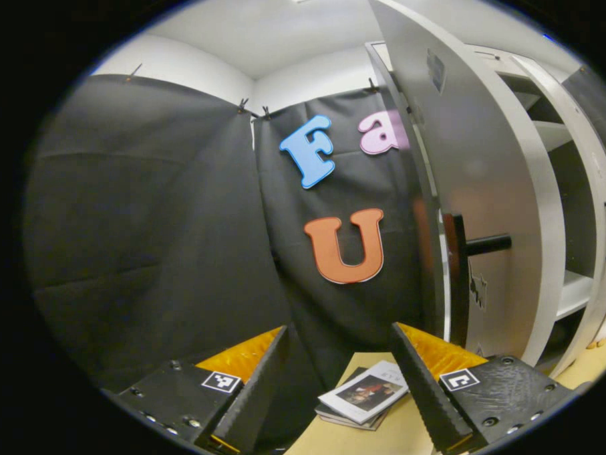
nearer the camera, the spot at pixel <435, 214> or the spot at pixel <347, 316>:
the spot at pixel <435, 214>
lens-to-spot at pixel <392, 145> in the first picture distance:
29 in
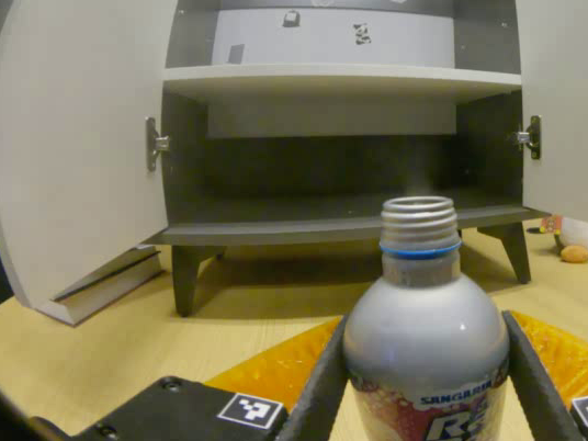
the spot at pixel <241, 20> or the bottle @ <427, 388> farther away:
the spot at pixel <241, 20>
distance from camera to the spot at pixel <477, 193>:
20 in
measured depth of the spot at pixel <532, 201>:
14 in
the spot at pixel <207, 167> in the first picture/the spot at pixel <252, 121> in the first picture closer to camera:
the spot at pixel <207, 167> in the first picture
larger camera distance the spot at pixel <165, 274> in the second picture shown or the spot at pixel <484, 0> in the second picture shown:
the spot at pixel <165, 274> in the second picture shown
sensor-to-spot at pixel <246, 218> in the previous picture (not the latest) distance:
33 in
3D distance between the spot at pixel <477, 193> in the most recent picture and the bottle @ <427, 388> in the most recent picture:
19 in
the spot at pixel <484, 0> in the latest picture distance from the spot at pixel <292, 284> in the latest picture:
25 in
